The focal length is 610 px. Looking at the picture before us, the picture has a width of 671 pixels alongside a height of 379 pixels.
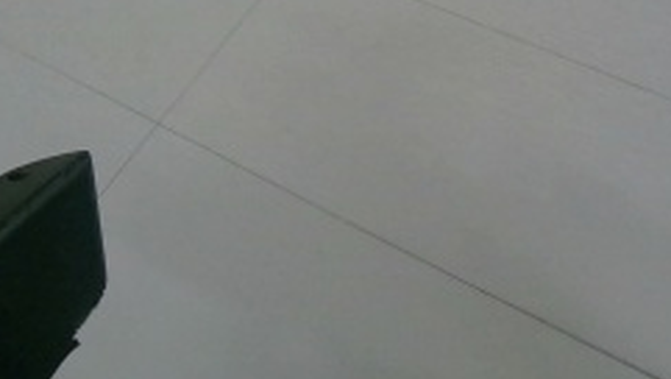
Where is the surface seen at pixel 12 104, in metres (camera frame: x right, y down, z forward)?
(-0.117, -0.031, 0.219)

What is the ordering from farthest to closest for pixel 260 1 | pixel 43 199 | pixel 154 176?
pixel 260 1 > pixel 154 176 > pixel 43 199

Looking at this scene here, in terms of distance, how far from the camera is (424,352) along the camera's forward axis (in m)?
0.177

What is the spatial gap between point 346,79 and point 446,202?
58 millimetres

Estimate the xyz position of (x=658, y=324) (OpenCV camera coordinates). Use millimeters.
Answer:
(94, 39, 177)

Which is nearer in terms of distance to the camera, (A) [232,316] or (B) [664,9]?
(A) [232,316]

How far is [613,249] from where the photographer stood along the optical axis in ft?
0.611

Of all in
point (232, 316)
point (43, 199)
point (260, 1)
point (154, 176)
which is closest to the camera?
point (43, 199)

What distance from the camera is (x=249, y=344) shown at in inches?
7.11

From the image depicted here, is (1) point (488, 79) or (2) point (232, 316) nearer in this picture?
(2) point (232, 316)

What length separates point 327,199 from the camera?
0.648 feet

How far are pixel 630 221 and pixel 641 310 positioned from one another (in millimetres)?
28

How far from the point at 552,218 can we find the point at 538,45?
6.8cm

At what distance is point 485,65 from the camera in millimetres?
216

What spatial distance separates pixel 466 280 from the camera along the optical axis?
0.185 meters

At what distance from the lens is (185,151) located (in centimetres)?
20.8

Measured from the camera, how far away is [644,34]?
0.716ft

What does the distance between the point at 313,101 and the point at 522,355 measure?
0.106m

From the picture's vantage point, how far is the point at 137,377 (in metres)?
0.178

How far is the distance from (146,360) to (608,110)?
170 mm

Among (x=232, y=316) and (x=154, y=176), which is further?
(x=154, y=176)

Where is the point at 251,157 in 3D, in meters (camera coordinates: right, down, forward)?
(-0.028, -0.011, 0.205)
